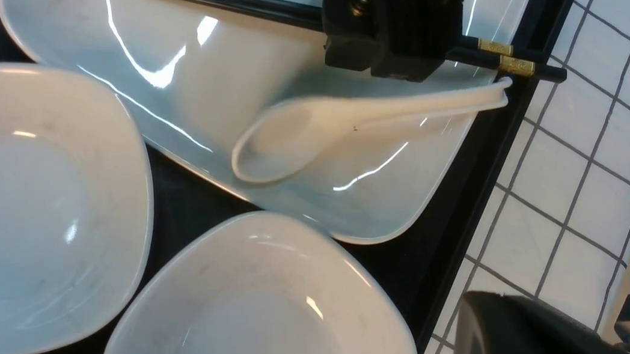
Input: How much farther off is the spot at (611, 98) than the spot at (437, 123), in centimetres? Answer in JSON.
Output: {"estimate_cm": 4.7}
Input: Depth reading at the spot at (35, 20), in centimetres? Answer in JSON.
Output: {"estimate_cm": 25.2}
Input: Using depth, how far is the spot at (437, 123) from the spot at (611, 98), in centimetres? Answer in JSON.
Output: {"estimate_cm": 12.8}
